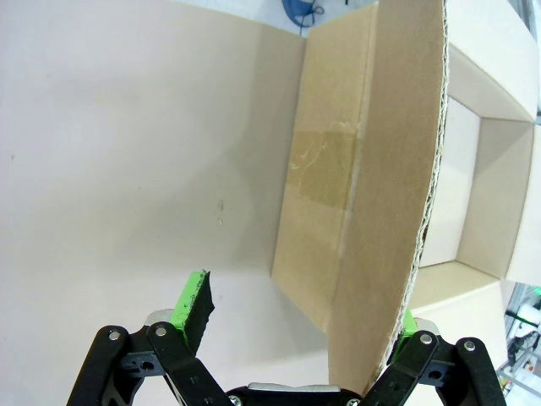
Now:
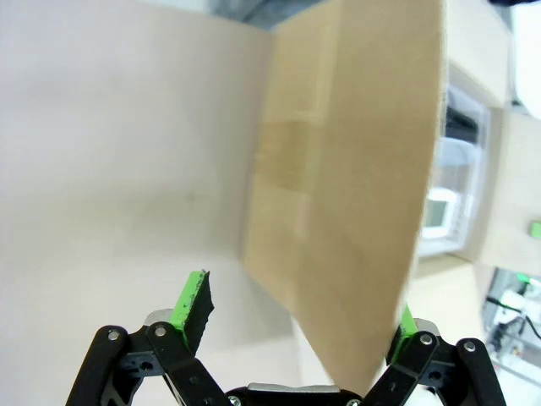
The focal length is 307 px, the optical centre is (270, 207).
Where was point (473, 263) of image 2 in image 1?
[500, 279]
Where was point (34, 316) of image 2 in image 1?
[51, 326]
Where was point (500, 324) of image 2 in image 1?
[515, 338]
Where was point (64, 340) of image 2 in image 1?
[82, 351]
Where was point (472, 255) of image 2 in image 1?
[500, 272]
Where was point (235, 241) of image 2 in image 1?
[266, 254]
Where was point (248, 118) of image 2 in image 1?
[285, 127]
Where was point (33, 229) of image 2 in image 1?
[52, 236]
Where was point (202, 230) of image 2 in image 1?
[233, 242]
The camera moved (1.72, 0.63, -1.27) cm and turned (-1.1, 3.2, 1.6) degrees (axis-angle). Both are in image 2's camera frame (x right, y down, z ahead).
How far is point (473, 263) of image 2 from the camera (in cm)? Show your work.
Match in image 1: (500, 279)
Lens distortion: too large to triangulate
Depth ≈ 39.4 cm
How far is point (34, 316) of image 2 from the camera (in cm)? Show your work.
Match in image 1: (51, 326)
Lens distortion: too large to triangulate
Depth ≈ 22.7 cm
